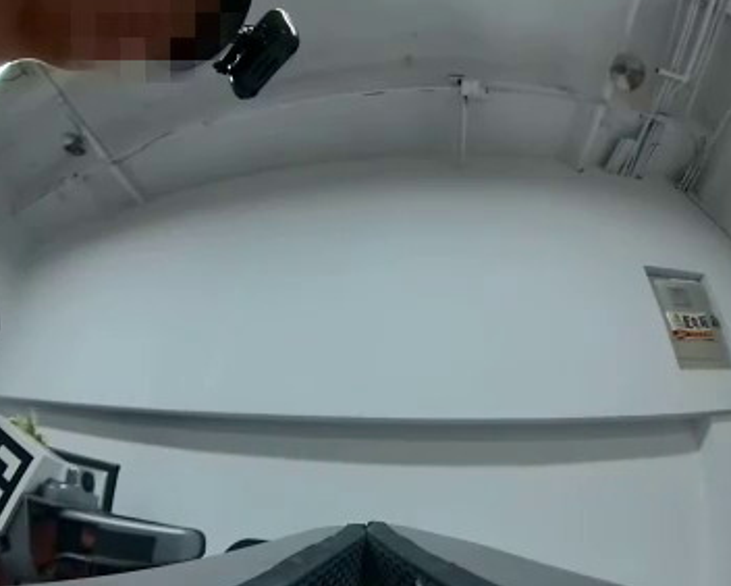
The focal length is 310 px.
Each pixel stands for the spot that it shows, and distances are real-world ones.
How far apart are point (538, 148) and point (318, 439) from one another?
2182 mm

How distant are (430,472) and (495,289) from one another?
2.760 ft

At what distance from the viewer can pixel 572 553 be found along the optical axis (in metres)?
0.800

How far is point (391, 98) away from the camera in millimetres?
1719

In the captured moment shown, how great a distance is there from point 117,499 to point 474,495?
174.7 cm

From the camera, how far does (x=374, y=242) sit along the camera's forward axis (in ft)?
5.302

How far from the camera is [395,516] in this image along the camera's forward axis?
990 mm

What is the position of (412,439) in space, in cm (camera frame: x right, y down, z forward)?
(19.5, 58.8, 116.6)

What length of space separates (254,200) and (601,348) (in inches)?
81.06

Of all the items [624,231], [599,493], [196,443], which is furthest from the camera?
[624,231]

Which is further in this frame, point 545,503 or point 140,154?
point 140,154

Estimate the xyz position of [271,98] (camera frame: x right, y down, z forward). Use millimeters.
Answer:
(-522, -1132, 1711)

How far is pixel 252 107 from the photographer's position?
1.744m

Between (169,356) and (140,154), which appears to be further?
(140,154)

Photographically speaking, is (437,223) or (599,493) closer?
(599,493)

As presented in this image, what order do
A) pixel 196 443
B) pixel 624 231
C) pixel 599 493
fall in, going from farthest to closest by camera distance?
1. pixel 624 231
2. pixel 196 443
3. pixel 599 493

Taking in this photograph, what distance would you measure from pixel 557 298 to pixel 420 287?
0.629m

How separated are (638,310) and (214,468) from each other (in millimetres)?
2126

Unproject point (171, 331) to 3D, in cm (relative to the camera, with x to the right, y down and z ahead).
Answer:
(-101.1, 16.1, 147.5)

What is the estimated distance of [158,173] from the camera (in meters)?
2.071

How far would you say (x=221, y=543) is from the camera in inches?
38.30

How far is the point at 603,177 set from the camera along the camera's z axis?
181.7cm

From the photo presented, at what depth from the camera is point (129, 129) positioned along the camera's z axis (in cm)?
175.1
